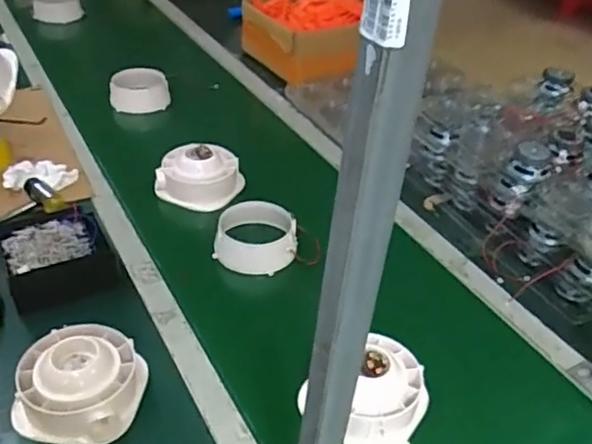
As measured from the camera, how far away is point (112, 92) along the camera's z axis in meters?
1.274

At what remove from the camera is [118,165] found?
1.348 metres

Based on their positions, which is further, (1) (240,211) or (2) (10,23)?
(2) (10,23)

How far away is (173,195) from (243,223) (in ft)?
0.496

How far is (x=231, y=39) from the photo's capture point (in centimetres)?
170.6

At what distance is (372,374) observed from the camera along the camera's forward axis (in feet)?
2.268

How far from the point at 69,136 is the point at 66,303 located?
47.3cm

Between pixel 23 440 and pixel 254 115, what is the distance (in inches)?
30.83

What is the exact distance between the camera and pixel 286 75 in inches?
52.81

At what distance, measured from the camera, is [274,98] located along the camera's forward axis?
53.48 inches

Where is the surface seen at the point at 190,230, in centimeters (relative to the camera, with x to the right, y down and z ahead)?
(-17.8, 1.4, 103.3)

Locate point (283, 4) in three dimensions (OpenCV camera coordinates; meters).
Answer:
(-0.028, -0.511, 1.443)

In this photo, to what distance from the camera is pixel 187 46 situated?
144.4cm

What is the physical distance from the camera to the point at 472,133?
39.94 inches

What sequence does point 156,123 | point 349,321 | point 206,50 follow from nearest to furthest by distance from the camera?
point 349,321 → point 156,123 → point 206,50

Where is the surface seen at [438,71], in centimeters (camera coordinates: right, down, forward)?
(32.5, -34.4, 140.5)

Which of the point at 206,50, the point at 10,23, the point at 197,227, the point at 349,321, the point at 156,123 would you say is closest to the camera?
the point at 349,321

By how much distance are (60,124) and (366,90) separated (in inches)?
41.27

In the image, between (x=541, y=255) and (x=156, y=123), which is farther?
(x=156, y=123)

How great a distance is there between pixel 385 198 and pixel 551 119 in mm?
791

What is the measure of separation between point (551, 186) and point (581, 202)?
4.6cm

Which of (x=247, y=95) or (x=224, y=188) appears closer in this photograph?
(x=224, y=188)

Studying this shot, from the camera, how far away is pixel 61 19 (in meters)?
1.621
